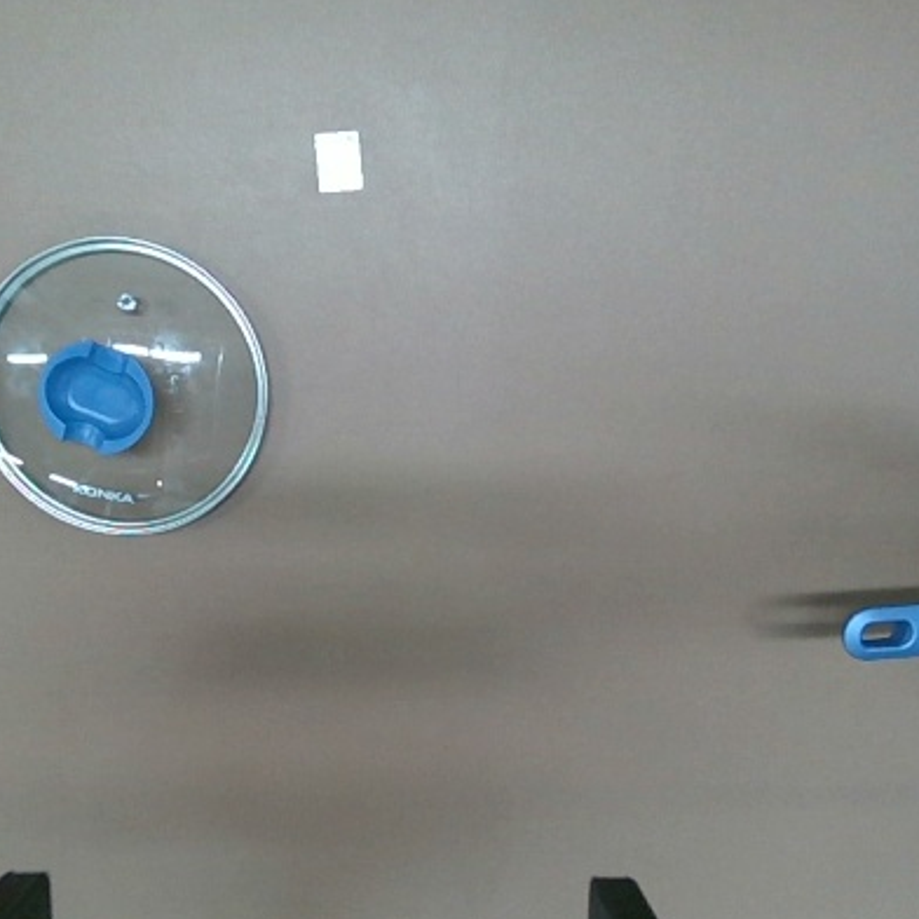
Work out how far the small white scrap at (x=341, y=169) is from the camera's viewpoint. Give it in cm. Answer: ~50.1 cm.
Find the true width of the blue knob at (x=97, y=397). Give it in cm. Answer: ~6.0 cm.
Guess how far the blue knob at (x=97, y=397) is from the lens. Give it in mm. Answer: ~486 mm.
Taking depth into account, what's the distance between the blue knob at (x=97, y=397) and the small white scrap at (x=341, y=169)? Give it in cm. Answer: ~18.3 cm.
